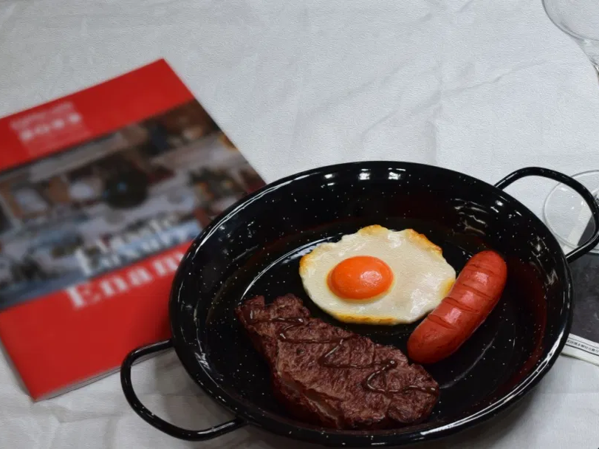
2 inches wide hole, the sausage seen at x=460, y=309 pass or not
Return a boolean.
True

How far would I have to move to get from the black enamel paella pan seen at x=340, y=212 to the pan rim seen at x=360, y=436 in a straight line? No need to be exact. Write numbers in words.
Eight inches

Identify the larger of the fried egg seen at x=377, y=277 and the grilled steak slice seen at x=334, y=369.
The grilled steak slice

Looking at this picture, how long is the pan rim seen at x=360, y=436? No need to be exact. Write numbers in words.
Nine inches

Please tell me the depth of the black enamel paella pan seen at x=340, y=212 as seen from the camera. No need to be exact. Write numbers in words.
Thirty-three inches

